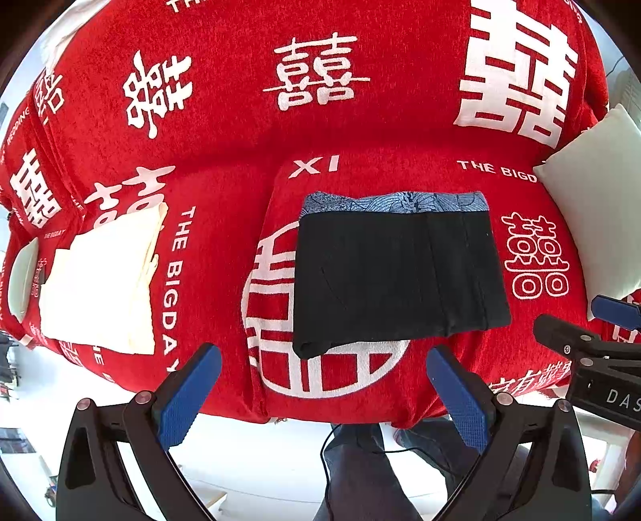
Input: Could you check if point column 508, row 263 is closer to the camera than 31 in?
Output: yes
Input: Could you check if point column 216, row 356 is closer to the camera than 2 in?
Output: no
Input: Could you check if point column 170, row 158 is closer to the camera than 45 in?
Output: yes
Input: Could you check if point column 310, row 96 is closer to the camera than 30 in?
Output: yes
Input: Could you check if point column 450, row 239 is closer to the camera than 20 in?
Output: yes
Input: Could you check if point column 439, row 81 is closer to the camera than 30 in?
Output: yes
